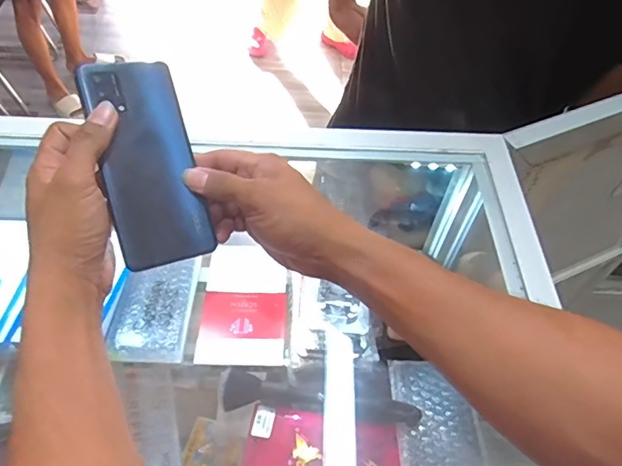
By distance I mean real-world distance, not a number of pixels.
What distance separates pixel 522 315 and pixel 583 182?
123.8 centimetres

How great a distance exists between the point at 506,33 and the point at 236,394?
530 millimetres

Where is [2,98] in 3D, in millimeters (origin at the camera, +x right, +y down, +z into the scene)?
(-1152, -502, 1830)

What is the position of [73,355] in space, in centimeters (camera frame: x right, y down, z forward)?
(-14.4, 7.4, 29.9)

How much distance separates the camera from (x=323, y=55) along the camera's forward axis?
7.779 ft

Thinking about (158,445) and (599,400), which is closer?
(599,400)

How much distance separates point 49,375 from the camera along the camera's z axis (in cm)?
28.7

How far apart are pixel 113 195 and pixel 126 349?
0.272 m

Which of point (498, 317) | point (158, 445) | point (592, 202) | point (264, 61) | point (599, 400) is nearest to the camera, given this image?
point (599, 400)

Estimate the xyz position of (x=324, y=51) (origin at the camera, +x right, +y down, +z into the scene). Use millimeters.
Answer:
(66, -862, 2346)

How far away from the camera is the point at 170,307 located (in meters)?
0.609

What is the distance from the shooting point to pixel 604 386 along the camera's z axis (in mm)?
292

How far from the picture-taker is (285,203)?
0.359 m

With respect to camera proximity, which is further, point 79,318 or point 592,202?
point 592,202

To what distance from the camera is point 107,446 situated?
0.278 m

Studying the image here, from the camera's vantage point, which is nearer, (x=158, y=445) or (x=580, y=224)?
(x=158, y=445)

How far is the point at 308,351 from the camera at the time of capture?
57.9cm

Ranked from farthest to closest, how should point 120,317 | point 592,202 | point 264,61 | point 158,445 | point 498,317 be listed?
point 264,61 → point 592,202 → point 158,445 → point 120,317 → point 498,317

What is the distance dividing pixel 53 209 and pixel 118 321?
0.986 feet

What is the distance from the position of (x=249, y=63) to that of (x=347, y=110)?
6.194 feet

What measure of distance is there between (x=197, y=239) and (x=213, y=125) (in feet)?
7.551

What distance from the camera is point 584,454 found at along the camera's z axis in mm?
292

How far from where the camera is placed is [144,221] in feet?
1.202
